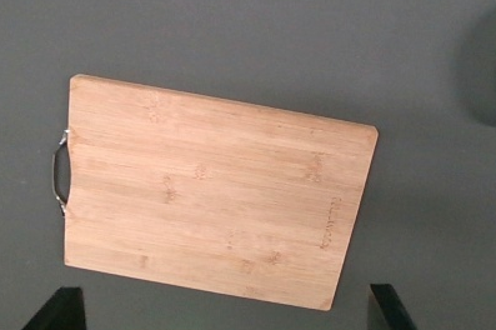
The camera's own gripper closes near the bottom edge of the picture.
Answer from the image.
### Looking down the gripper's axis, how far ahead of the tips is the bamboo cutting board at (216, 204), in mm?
386 mm

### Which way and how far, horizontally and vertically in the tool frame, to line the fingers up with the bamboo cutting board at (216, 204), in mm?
left: 38 mm, down: 52 mm

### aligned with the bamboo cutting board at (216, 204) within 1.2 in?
no

